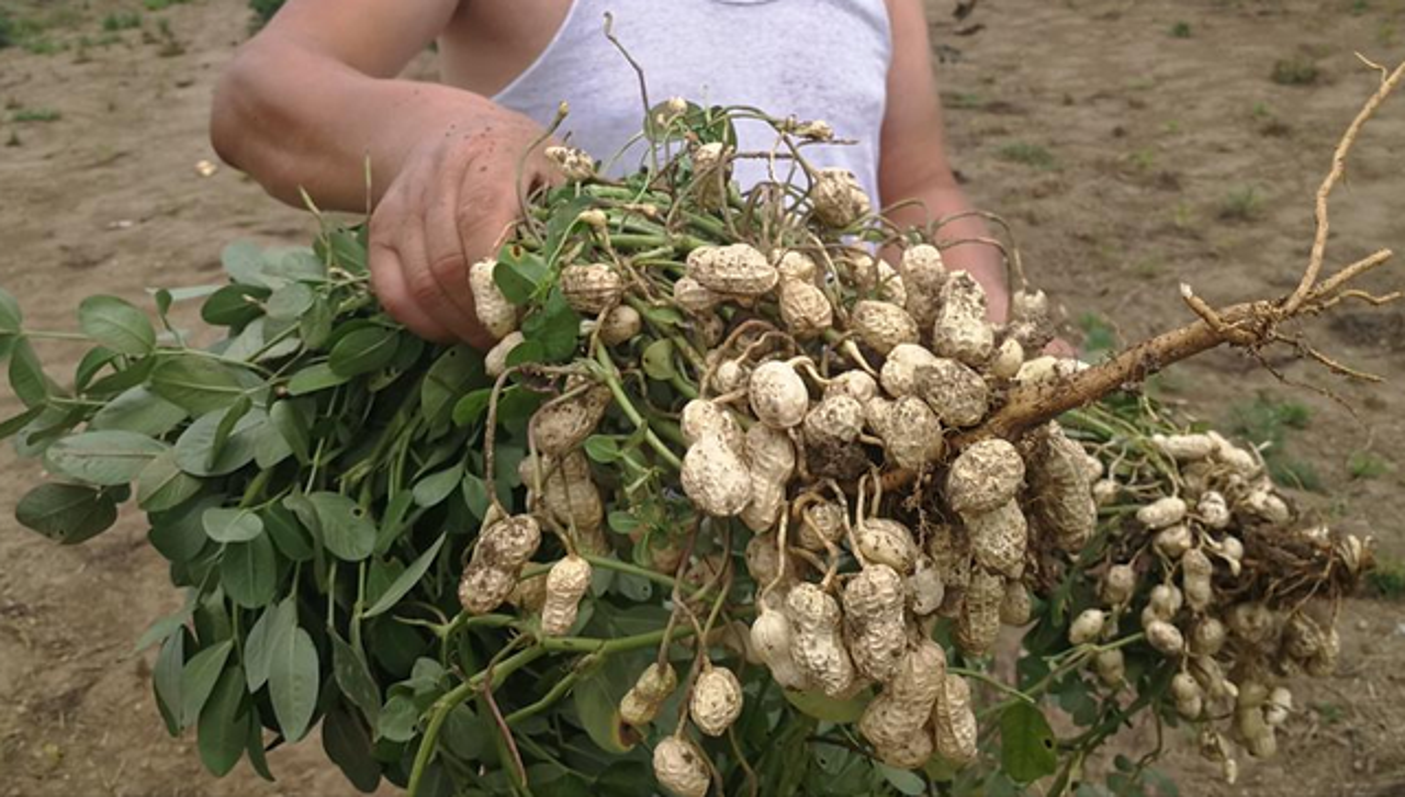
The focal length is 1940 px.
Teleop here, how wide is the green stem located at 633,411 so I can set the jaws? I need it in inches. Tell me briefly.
Somewhere near 0.2 in.
